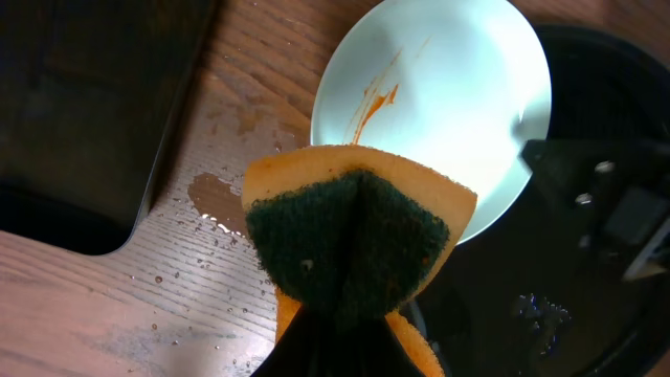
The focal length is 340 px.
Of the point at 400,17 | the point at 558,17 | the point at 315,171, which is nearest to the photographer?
the point at 315,171

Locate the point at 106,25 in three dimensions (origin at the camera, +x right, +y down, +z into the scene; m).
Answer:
(-0.159, -0.112, 0.230)

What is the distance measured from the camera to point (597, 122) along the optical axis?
0.953 feet

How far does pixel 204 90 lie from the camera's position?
0.247 meters

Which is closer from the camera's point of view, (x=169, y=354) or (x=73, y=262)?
(x=73, y=262)

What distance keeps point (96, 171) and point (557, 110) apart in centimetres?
36.6

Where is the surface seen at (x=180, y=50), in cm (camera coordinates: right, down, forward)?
(-11.2, -9.8, 23.9)

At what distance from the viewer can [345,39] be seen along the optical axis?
0.709ft

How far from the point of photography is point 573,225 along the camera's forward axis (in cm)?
19.9

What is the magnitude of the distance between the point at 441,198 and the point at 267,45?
212 millimetres

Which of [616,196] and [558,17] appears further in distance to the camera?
[558,17]

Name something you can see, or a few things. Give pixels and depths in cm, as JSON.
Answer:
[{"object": "sponge", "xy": [356, 224], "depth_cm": 8.2}]

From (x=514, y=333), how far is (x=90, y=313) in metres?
0.367

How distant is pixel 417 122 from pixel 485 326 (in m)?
0.202

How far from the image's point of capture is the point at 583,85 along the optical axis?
0.282 meters

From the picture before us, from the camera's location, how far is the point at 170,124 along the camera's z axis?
245 millimetres

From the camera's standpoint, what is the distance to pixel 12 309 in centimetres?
25.6

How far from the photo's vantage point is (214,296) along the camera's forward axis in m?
0.275
